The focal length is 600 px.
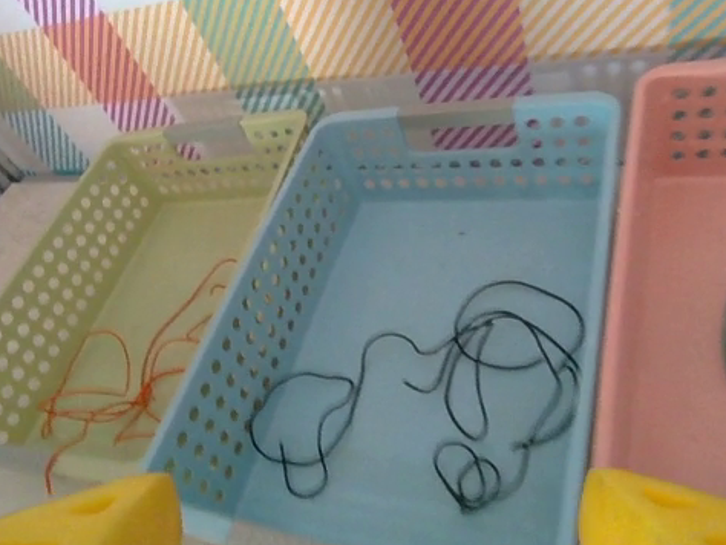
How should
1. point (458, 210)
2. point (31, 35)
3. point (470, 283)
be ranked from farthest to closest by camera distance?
point (31, 35) → point (458, 210) → point (470, 283)

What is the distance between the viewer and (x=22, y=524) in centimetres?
7.5

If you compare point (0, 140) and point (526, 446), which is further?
point (0, 140)

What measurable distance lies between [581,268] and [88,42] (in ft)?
1.554

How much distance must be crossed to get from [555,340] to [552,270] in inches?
2.13

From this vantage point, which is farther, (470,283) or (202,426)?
(470,283)

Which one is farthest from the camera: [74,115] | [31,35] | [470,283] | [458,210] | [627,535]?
[74,115]

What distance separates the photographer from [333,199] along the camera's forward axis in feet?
1.504

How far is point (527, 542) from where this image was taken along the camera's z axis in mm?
297

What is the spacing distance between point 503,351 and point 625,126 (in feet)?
0.592

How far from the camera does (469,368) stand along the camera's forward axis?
368 mm

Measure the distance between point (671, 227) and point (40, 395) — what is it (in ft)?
1.556

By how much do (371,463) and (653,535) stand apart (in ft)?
0.967

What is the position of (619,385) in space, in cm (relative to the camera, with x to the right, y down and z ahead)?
(11.1, 4.9, 25.9)

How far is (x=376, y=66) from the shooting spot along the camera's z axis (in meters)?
0.463

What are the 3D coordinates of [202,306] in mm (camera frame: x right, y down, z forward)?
(-128, 28, 484)

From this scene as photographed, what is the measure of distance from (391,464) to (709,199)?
262 millimetres

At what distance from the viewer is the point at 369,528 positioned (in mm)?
328

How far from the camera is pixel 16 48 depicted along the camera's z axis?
0.591m

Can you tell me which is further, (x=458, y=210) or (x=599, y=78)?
(x=458, y=210)

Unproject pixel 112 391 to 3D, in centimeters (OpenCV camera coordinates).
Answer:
(-19.2, 9.1, 46.0)

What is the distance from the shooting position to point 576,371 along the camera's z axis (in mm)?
341

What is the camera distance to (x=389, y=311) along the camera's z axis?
416 mm
